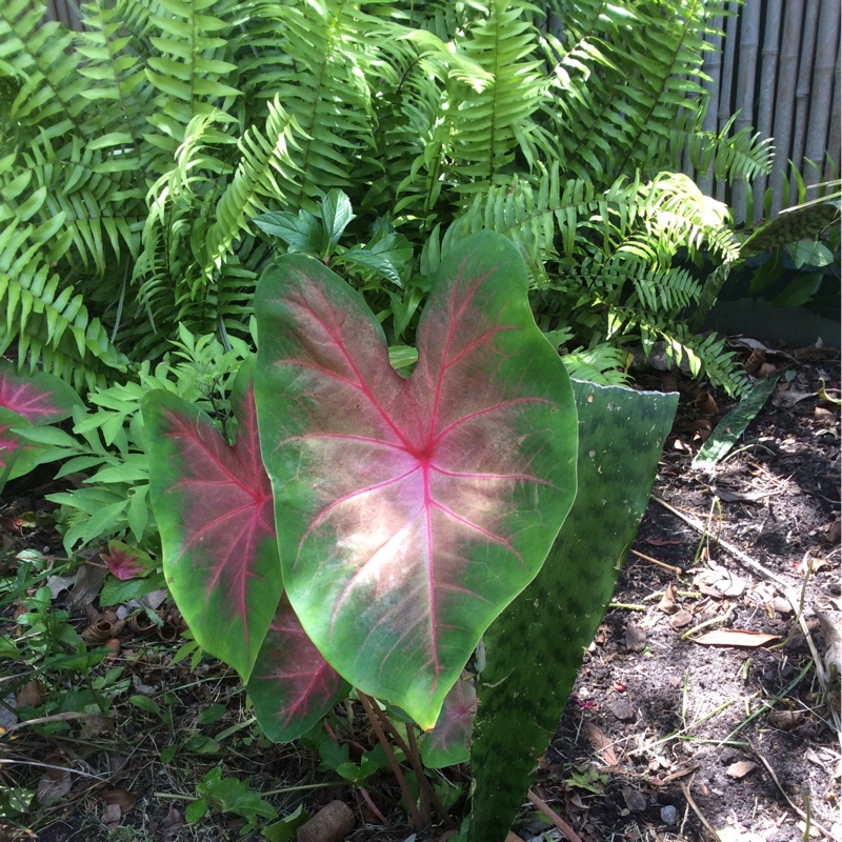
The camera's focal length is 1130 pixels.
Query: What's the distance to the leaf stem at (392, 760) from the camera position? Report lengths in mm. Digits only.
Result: 765
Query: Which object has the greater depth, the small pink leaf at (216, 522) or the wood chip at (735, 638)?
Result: wood chip
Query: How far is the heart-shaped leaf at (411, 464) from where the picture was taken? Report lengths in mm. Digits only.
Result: 640
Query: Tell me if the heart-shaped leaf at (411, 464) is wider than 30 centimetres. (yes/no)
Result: No
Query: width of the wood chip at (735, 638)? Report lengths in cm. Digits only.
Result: 1.5
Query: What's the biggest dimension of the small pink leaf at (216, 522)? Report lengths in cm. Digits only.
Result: 16.4
